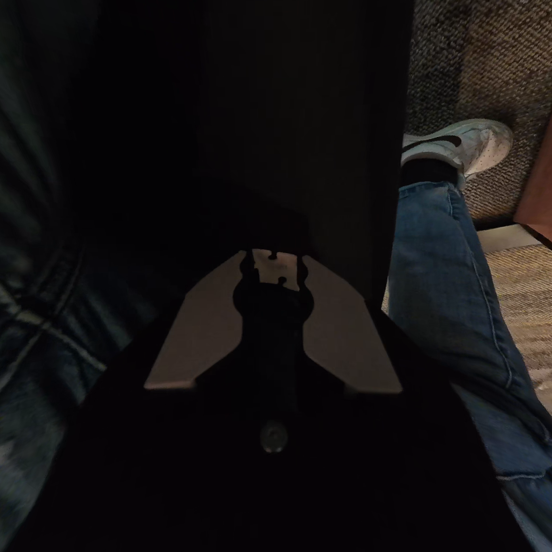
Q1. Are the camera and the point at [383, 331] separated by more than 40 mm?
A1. Yes

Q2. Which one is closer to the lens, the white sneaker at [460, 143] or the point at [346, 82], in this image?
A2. The point at [346, 82] is closer to the camera.

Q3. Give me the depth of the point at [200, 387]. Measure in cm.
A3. Looks like 6.2 cm.

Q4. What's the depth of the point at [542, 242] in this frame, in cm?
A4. The point at [542, 242] sits about 56.4 cm away.

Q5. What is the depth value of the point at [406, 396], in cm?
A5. Looks like 6.1 cm.

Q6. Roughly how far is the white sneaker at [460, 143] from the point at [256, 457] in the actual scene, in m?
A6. Approximately 0.555 m.

